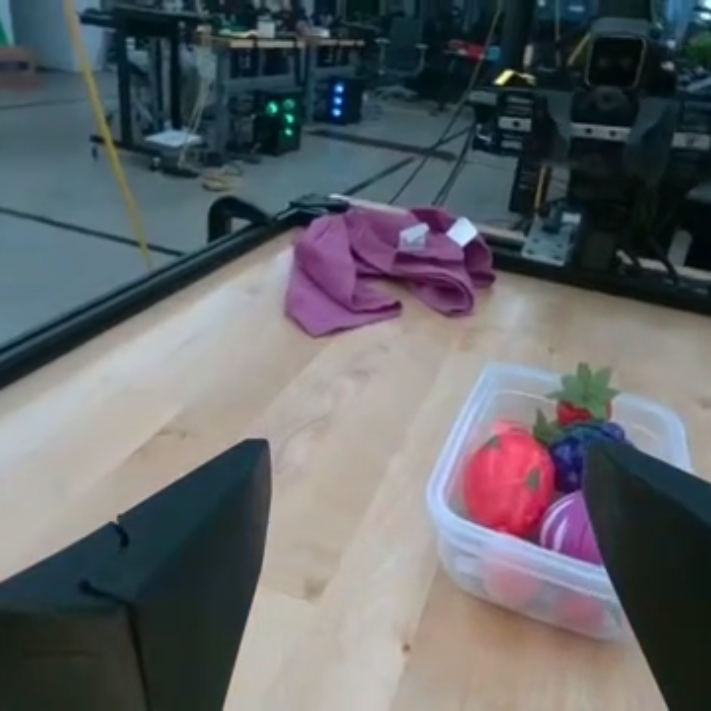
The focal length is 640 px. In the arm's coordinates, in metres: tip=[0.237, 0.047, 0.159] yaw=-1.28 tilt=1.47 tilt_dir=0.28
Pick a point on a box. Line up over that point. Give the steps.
Box: pixel (534, 581)
Going straight down, the gripper lands: below the image
Gap right in the image ≈ 0.075 m
Gap up in the image ≈ 0.117 m
Image right, in the arm's axes = (cos(yaw), sin(yaw)) = (cos(-1.28), sin(-1.28)) = (0.287, -0.958)
Image up, in the arm's axes = (-sin(yaw), cos(yaw)) = (0.958, 0.287)
Move = gap right * image right + gap up * image up = 0.075 * (0.287, -0.958) + 0.117 * (0.958, 0.287) = (0.134, -0.038) m
Target = tip + move = (0.237, 0.047) + (0.134, -0.038) = (0.371, 0.009) m
Length of the move = sqrt(0.134^2 + (-0.038)^2) = 0.139 m
Lined up already (within 0.02 m)? 0.139 >= 0.02, so no
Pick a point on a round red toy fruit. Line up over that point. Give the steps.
Round red toy fruit: pixel (508, 482)
Going straight down, the gripper lands: below the image
Gap right in the image ≈ 0.071 m
Gap up in the image ≈ 0.176 m
Image right, in the arm's axes = (cos(yaw), sin(yaw)) = (cos(-1.28), sin(-1.28)) = (0.287, -0.958)
Image up, in the arm's axes = (-sin(yaw), cos(yaw)) = (0.958, 0.287)
Move = gap right * image right + gap up * image up = 0.071 * (0.287, -0.958) + 0.176 * (0.958, 0.287) = (0.189, -0.018) m
Target = tip + move = (0.237, 0.047) + (0.189, -0.018) = (0.426, 0.029) m
Length of the move = sqrt(0.189^2 + (-0.018)^2) = 0.190 m
Lined up already (within 0.02 m)? 0.190 >= 0.02, so no
